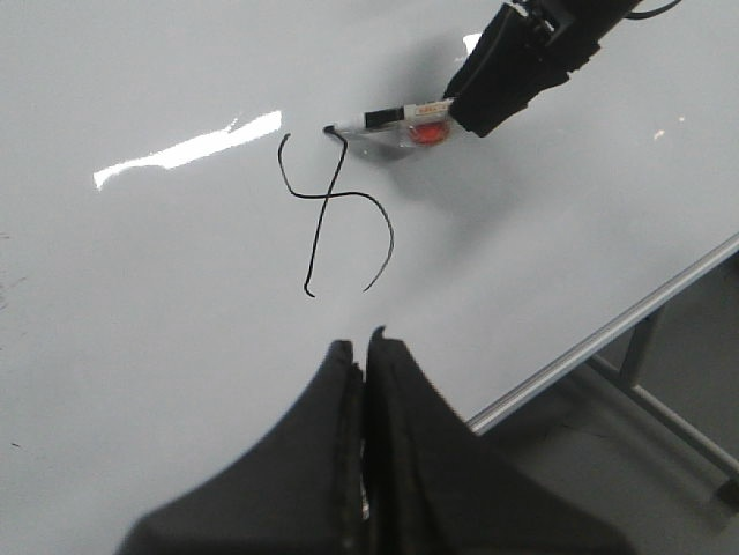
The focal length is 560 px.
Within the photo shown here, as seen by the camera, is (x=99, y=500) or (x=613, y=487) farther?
(x=613, y=487)

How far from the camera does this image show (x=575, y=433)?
1351 mm

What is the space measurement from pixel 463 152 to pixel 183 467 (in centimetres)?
30.7

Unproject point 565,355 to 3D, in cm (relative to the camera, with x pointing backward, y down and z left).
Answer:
(-51.3, 9.3, -17.6)

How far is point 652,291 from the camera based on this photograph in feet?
1.835

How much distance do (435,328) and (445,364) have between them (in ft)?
0.101

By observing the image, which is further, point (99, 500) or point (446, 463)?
point (99, 500)

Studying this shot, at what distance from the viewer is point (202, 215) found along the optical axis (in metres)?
0.368

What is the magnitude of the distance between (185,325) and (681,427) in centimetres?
132.0

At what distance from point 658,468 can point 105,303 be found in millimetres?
1317

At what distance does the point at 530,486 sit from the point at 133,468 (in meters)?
0.347

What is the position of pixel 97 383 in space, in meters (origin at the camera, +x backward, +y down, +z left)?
(-0.344, 0.079, 0.164)

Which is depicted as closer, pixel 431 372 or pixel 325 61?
pixel 325 61

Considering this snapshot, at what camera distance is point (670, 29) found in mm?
554

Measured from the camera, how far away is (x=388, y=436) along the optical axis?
0.089 metres

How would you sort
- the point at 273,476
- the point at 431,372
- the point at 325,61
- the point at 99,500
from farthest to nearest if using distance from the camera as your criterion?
the point at 431,372 > the point at 325,61 > the point at 99,500 > the point at 273,476

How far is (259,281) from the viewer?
1.266 feet

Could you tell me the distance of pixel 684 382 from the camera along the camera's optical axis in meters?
1.413

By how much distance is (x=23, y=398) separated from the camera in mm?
327

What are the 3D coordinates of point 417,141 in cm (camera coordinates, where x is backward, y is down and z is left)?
(-39.9, -7.8, -3.3)

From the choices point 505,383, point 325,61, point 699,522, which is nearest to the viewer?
point 325,61

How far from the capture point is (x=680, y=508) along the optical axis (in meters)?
1.212

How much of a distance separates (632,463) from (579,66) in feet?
3.985
